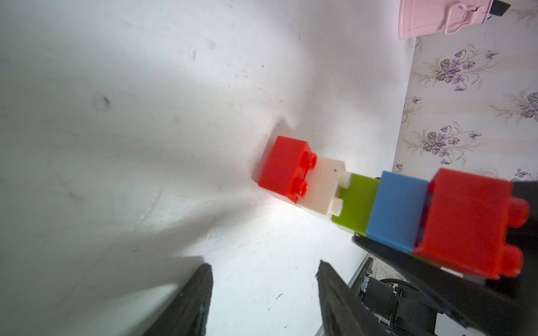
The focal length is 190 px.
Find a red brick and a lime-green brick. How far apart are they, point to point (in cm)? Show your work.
Red brick: pixel (465, 223), depth ≈ 7.1 cm
Lime-green brick: pixel (356, 200), depth ≈ 10.3 cm
Gap in the image plane ≈ 2.7 cm
Depth gap = 10.3 - 7.1 = 3.2 cm
Distance = sqrt(gap in the image plane^2 + depth gap^2) = sqrt(2.7^2 + 3.2^2) = 4.2 cm
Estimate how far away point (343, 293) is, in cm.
7.1
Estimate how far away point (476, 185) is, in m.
0.074
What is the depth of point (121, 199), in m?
0.061
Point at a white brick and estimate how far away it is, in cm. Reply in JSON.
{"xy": [321, 186], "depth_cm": 10.6}
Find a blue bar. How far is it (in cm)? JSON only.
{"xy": [398, 209], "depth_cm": 8.9}
